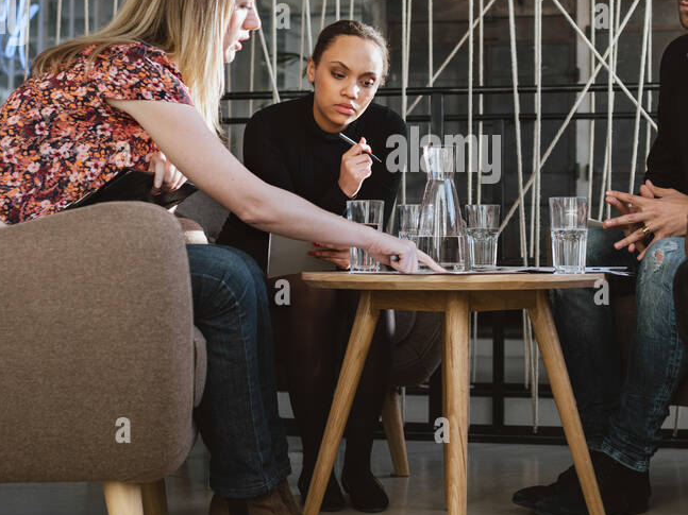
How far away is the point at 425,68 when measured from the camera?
21.1 ft

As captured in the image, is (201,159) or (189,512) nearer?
(201,159)

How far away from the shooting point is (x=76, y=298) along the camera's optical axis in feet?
4.99

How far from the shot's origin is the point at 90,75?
1.74 m

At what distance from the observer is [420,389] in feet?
12.6

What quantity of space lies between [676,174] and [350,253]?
2.52 ft

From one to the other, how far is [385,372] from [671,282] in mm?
680

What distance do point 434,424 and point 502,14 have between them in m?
3.51

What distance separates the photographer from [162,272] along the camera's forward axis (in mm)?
1521

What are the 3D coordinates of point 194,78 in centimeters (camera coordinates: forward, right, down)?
(185, -25, -30)

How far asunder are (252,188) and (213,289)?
0.57 feet

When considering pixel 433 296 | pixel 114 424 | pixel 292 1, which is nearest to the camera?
pixel 114 424

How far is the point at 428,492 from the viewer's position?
2.45 metres

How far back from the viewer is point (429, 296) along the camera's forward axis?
1.85 m

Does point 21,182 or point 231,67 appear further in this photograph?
point 231,67

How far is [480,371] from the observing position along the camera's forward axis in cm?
412

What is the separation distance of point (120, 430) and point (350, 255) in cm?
63

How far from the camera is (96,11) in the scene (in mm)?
8124

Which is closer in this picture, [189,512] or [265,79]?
[189,512]

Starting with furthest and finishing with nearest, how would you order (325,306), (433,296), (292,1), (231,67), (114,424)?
(292,1) → (231,67) → (325,306) → (433,296) → (114,424)

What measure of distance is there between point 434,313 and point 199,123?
2.88ft

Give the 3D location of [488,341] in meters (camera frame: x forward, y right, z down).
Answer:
(5.17, 0.67, 0.39)

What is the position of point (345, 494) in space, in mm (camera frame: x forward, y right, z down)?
(2431, 5, 510)
